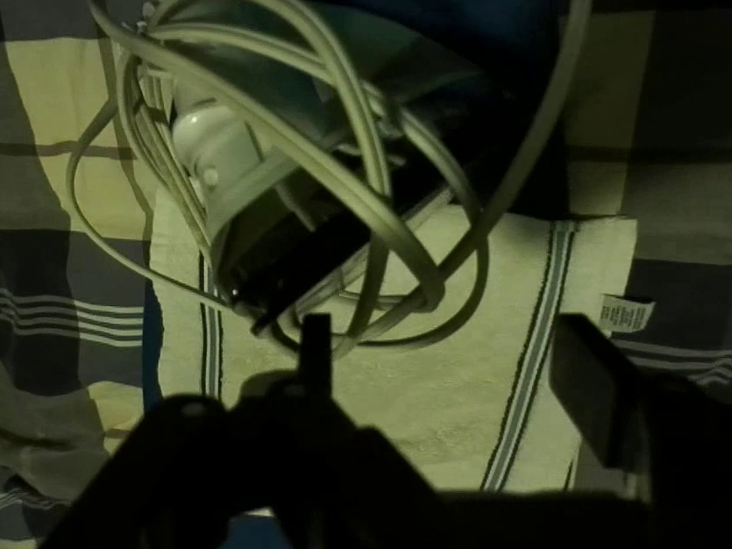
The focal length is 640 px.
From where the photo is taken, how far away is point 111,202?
0.47 m

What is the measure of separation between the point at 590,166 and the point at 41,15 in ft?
1.20

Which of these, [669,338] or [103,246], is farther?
[103,246]

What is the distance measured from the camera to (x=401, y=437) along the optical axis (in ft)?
1.53

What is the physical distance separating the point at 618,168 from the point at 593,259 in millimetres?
54

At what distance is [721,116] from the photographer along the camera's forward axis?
1.170ft

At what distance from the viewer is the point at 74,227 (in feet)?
1.64

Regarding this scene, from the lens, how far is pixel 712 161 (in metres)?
0.37

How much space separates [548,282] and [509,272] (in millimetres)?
24

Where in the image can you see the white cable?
(360,109)

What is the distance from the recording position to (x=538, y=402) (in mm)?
431

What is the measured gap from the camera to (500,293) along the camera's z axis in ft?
1.31

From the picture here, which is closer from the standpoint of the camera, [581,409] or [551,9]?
[581,409]

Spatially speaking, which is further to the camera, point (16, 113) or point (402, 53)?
point (16, 113)

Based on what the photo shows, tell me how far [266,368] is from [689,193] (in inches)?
11.68

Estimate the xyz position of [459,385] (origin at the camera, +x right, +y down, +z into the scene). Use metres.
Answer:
(0.062, 0.074, 0.435)

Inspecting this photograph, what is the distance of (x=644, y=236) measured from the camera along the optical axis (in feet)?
1.27

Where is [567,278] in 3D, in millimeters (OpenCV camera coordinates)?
(121, 2, 396)
